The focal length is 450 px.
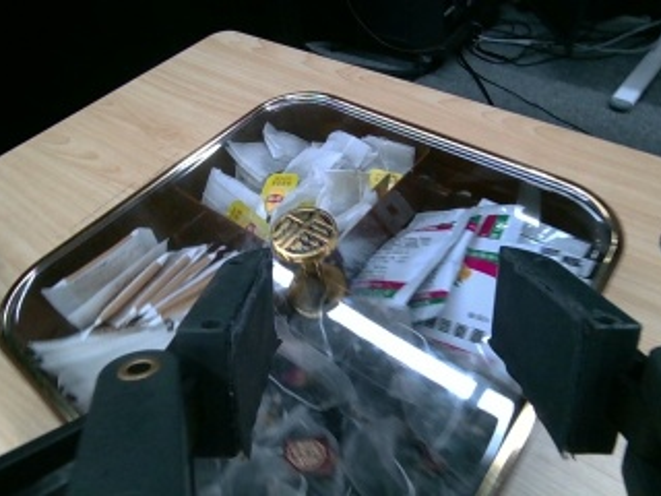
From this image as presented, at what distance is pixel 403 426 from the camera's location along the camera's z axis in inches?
7.26

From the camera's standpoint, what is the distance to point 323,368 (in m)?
0.205

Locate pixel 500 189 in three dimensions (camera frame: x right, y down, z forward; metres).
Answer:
(0.107, -0.037, 0.278)

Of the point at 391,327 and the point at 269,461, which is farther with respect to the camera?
the point at 391,327

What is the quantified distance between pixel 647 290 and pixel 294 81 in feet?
1.206

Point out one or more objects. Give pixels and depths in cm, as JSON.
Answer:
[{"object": "tin", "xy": [405, 362], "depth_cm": 19.9}]

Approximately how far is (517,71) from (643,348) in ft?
5.266

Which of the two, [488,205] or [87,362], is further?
[488,205]

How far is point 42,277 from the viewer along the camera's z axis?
0.824ft

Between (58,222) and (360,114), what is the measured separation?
257 mm

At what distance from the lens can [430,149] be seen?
0.296 meters

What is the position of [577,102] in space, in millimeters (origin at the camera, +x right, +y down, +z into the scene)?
(818, -483, 1450)

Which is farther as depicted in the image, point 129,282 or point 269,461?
point 129,282

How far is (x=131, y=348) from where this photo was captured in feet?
0.733

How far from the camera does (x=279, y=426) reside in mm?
194

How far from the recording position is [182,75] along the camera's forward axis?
0.504 metres

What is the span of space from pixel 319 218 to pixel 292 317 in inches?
1.99

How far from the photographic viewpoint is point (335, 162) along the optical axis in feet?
0.968
